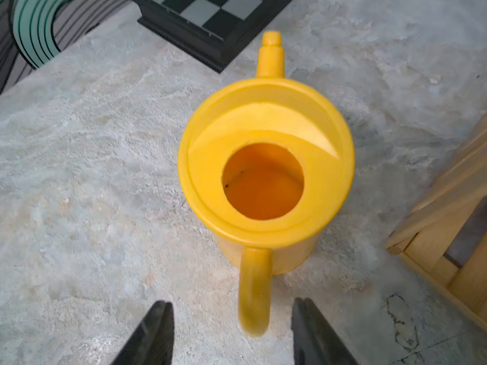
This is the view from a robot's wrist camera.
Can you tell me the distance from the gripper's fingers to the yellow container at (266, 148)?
about 0.089 m
